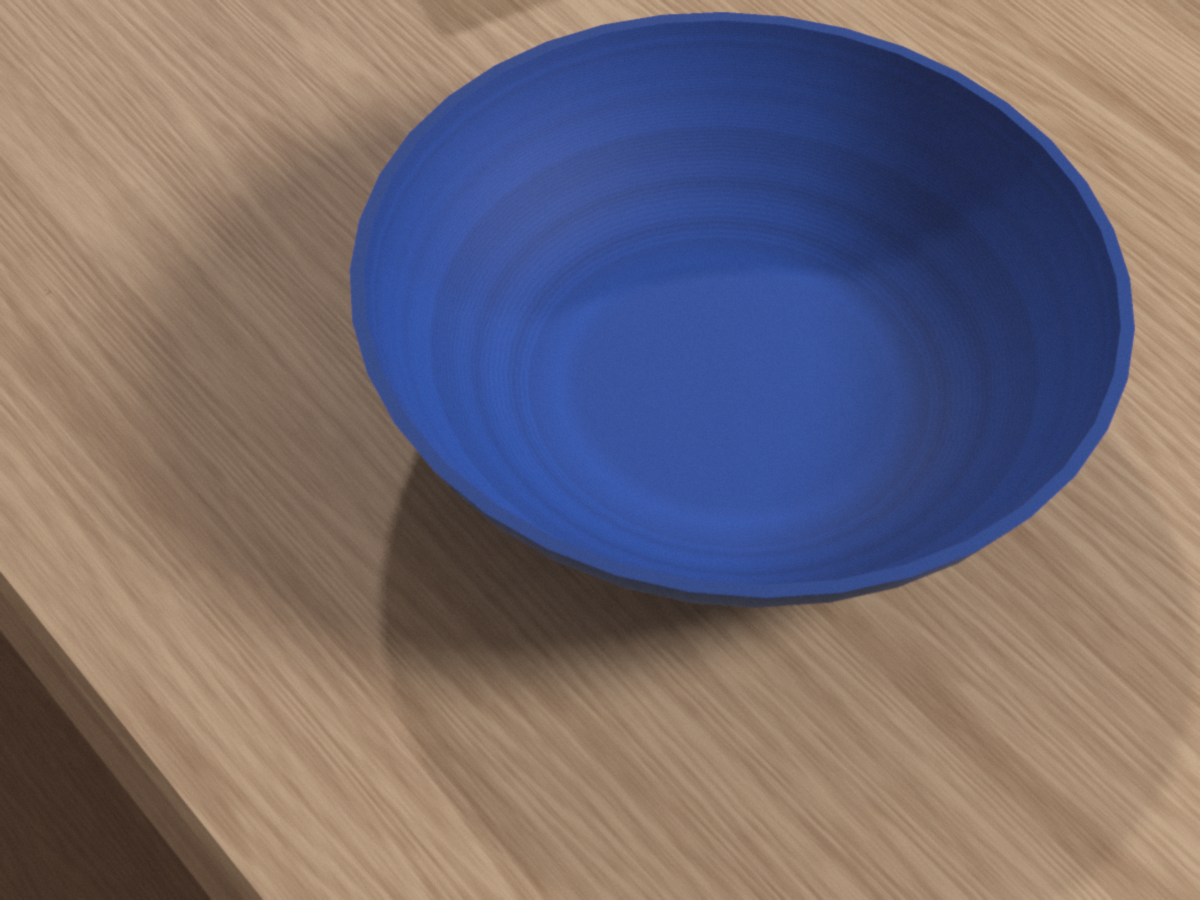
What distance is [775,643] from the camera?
47.9 cm

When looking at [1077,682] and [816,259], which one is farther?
[816,259]

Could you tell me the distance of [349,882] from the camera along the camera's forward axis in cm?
44.2

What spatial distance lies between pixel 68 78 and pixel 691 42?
0.160 metres

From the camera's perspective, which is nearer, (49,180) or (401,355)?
(401,355)

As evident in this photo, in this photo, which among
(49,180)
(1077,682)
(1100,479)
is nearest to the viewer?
(1077,682)

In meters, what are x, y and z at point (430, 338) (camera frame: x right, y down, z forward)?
(-0.037, -0.024, 0.502)

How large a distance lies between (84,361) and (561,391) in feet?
0.357

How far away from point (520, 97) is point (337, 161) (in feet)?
0.191

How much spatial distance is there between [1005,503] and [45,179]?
24.6cm

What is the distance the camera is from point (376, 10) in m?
0.597

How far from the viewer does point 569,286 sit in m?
0.532

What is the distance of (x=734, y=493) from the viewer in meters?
0.498

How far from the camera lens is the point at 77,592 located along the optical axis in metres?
0.482

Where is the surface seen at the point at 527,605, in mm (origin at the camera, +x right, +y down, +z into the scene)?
(-15, 33, 483)

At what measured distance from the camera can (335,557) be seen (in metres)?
0.489

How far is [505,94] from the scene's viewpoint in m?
0.526
